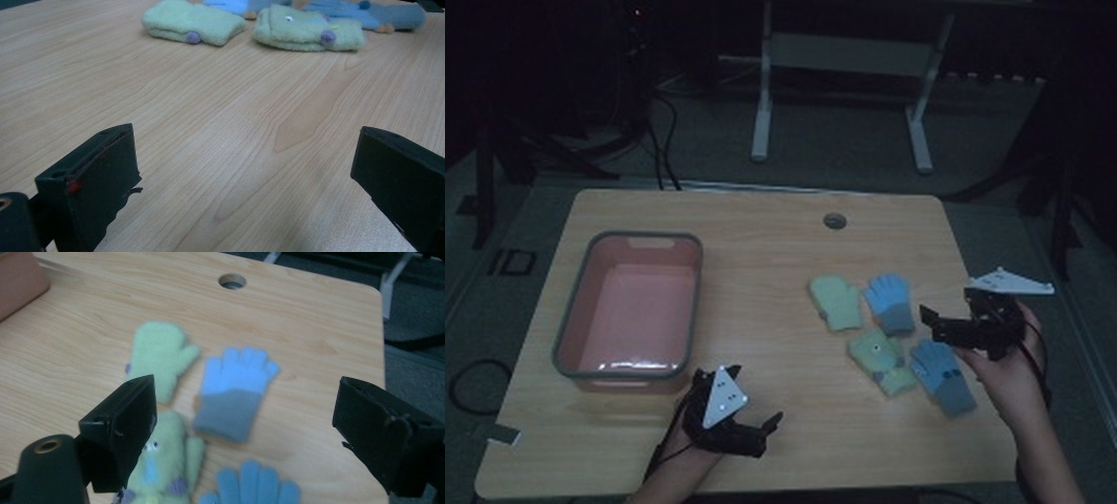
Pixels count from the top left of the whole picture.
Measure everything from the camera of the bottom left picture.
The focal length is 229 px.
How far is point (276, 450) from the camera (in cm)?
23.3
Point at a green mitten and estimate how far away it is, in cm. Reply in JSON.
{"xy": [159, 357], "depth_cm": 27.0}
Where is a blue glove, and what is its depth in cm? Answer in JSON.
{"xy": [234, 392], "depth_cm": 25.5}
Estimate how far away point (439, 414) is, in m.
0.996
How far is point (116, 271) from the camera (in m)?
0.404
